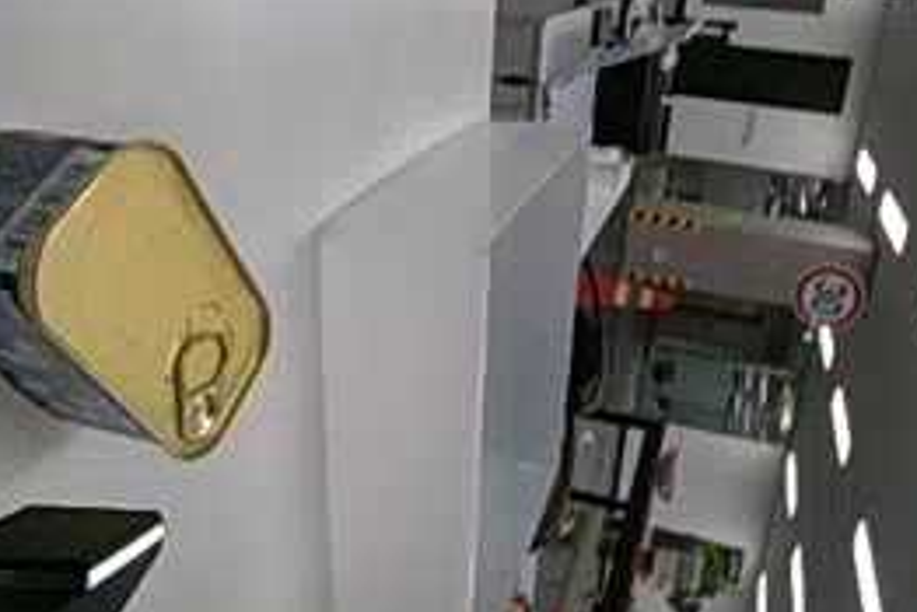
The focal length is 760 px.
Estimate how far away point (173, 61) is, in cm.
26.2
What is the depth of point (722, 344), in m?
9.470
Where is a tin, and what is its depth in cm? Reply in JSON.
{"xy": [71, 264], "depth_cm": 17.2}
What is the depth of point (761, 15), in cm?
817.4
